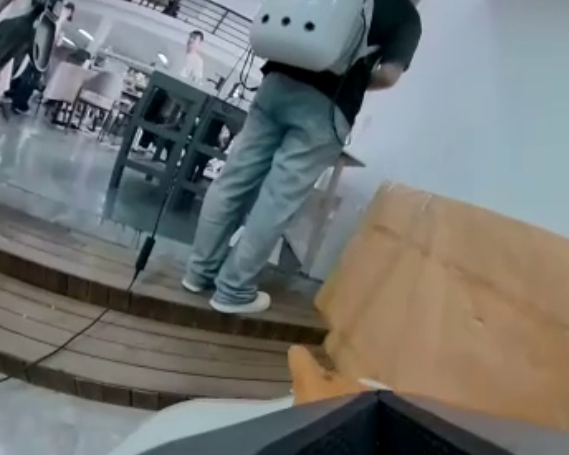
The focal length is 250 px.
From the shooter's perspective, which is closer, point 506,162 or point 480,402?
point 480,402

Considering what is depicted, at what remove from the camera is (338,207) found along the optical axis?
1403 mm

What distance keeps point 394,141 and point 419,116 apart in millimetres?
218

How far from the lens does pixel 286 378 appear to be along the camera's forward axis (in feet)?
2.839

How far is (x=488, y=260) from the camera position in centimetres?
59.5

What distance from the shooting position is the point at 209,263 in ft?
3.415

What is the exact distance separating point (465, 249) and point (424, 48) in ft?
6.022

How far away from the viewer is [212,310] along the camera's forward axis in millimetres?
981

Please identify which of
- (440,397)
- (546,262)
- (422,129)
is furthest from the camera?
(422,129)

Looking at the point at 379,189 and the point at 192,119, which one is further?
the point at 192,119

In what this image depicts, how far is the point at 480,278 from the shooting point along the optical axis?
23.63 inches

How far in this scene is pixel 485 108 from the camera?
0.874 metres

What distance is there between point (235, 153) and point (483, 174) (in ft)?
3.183

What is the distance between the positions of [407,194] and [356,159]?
37.9 centimetres

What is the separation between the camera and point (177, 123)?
70.69 inches

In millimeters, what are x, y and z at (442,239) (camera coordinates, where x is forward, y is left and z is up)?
(796, -573, -28)

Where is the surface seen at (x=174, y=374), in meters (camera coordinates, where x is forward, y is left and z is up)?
(0.729, 0.376, -0.441)

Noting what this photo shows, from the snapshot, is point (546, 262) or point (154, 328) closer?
point (546, 262)

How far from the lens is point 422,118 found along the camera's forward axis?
1.291m

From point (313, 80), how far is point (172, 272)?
93.7 centimetres

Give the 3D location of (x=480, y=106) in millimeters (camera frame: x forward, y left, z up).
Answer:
(905, -859, 626)

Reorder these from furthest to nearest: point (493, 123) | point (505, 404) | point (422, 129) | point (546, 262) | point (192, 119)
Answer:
point (192, 119), point (422, 129), point (493, 123), point (546, 262), point (505, 404)

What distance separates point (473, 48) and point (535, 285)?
58.13 inches
